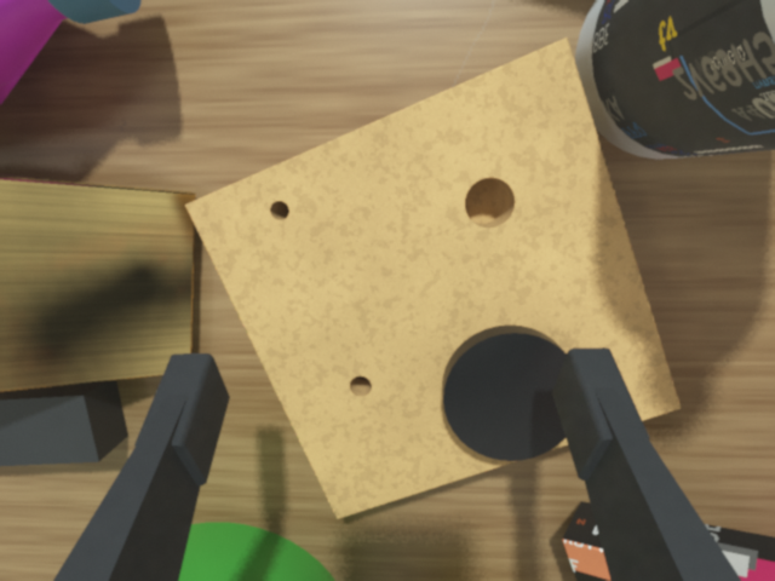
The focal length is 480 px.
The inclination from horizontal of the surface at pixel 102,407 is 90°.
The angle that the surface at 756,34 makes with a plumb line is 0°.
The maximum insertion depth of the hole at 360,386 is 13 mm.
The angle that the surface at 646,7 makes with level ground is 90°.
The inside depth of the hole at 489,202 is 15 mm.
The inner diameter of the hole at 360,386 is 7 mm.
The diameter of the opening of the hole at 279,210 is 6 mm.
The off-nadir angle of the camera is 13°.
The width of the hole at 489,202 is 14 mm.
